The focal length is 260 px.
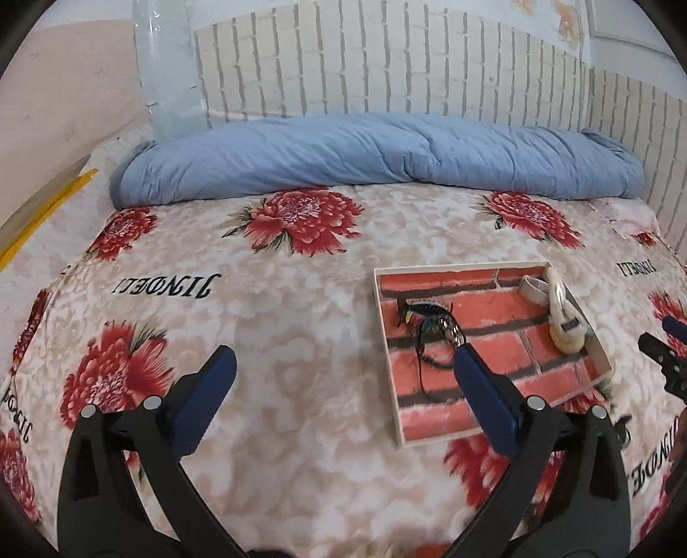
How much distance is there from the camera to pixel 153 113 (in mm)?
743

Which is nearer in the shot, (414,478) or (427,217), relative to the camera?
(414,478)

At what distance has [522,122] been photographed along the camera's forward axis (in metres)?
0.85

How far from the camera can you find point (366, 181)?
647 mm

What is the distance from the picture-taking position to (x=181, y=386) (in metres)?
0.07

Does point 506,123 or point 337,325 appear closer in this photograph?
point 337,325

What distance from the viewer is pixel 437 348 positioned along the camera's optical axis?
1.005 feet

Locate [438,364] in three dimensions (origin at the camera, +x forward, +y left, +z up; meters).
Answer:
(0.289, -0.112, -0.108)

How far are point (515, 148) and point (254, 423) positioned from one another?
2.952 ft

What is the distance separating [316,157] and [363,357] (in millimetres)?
499

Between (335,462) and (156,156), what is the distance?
91.2cm

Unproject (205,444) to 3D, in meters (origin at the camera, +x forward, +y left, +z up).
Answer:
(0.216, 0.151, -0.187)

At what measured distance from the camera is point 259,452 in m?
0.22

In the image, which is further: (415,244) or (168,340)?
(415,244)

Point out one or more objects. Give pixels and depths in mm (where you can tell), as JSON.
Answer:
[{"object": "shallow white tray", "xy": [389, 344]}, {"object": "rolled blue quilt", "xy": [369, 155], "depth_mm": 608}, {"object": "yellow-edged board", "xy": [43, 215]}]

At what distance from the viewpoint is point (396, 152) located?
0.60 metres

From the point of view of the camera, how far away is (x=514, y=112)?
2.721ft

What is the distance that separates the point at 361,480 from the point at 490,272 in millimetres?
352
